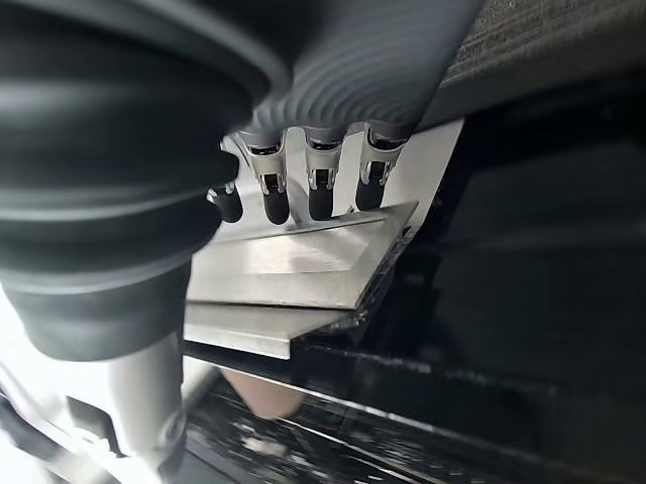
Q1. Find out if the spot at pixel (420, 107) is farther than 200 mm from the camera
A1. no

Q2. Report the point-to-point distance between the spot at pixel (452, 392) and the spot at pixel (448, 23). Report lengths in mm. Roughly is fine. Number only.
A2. 96

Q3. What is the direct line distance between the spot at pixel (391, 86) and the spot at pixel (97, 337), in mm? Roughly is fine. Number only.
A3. 91

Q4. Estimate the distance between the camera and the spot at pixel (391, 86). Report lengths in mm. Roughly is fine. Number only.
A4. 84

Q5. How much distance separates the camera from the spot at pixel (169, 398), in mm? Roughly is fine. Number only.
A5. 84

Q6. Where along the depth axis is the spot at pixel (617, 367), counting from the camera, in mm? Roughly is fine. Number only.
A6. 80

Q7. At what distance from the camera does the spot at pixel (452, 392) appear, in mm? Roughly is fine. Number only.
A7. 95

